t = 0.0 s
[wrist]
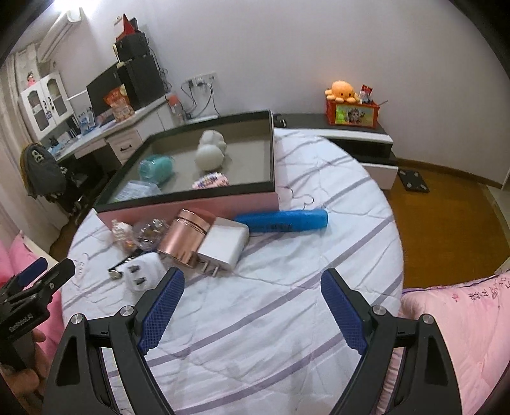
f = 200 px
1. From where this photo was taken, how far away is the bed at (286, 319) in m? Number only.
0.154
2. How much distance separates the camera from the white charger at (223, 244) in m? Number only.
0.200
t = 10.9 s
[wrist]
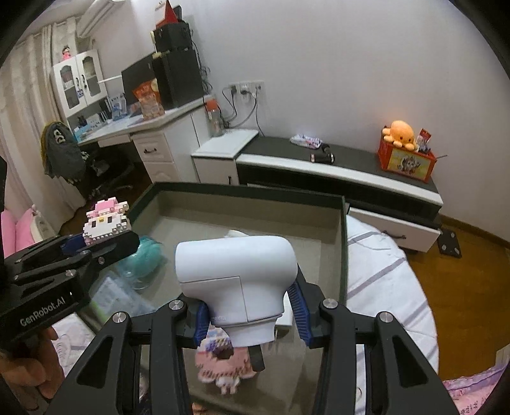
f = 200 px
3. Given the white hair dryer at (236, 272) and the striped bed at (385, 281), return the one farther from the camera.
striped bed
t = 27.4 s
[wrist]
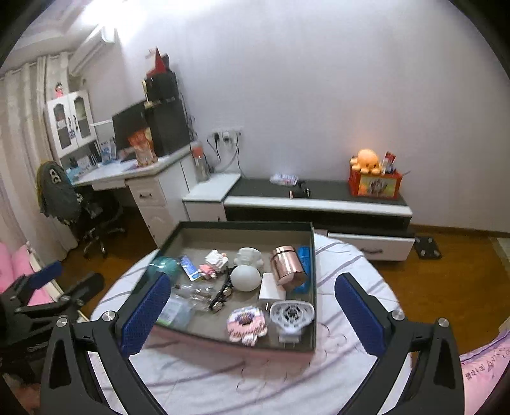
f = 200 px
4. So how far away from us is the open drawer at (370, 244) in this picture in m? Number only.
1.013
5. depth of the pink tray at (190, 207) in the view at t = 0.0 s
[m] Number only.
0.222
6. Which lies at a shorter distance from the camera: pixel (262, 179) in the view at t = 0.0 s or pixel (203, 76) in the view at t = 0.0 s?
pixel (262, 179) in the view at t = 0.0 s
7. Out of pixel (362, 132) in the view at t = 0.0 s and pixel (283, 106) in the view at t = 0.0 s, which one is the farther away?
pixel (283, 106) in the view at t = 0.0 s
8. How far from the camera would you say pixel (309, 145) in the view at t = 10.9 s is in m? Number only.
1.075
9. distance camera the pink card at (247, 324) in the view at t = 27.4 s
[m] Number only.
0.239
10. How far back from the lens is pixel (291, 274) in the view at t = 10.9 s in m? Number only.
0.085
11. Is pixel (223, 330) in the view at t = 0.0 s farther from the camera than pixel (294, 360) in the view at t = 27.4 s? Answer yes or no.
No
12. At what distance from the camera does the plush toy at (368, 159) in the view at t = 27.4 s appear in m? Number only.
0.964
